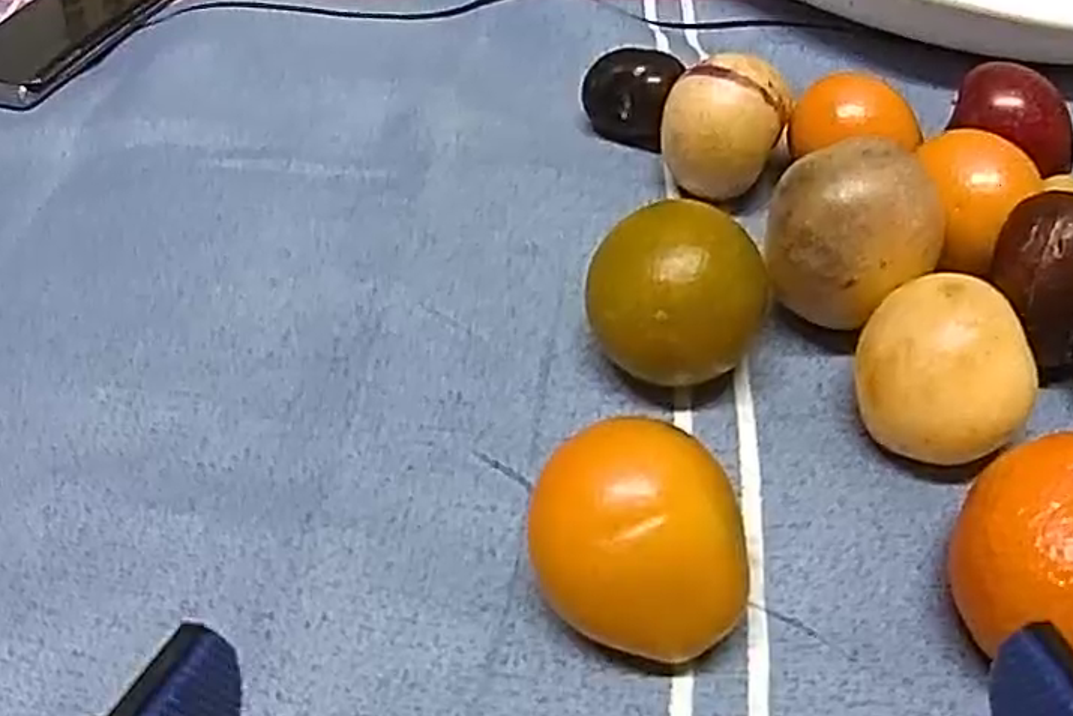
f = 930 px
**the spot where the black phone at (105, 5) is: what camera-relative move (left/right, up/down, forward/back) gets the smooth orange fruit at (638, 541) there? Give it in inches.**
8.4 in to the left, 7.0 in up, 7.2 in forward

**Is the smooth orange fruit at (638, 541) too wide to be grasped by fingers that can open only to 2 in? Return a boolean.**
false

